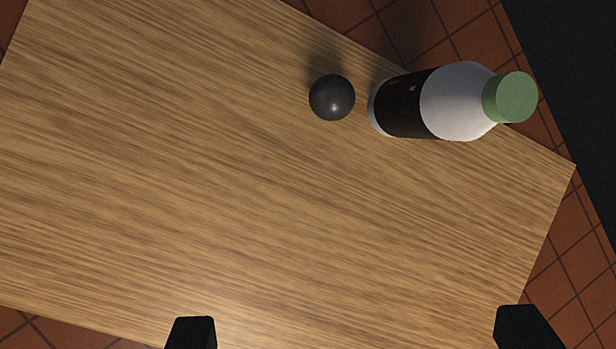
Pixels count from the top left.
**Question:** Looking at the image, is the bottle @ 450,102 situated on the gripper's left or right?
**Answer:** right

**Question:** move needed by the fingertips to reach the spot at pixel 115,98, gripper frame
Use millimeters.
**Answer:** 160 mm left, 2 mm up, 252 mm forward

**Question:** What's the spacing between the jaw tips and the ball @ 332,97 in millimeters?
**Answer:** 258 mm

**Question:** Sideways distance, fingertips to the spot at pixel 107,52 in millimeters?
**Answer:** 164 mm left

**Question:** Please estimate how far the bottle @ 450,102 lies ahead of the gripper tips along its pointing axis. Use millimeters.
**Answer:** 191 mm

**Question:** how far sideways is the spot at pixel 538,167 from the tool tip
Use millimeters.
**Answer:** 236 mm right

